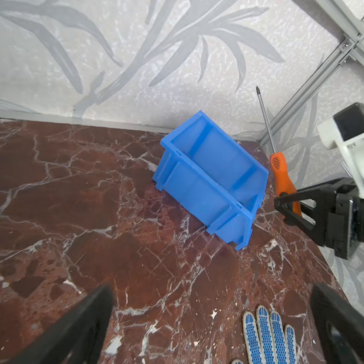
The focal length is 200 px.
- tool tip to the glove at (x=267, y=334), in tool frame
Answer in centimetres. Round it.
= 11 to the right, then 32 down, then 15 forward
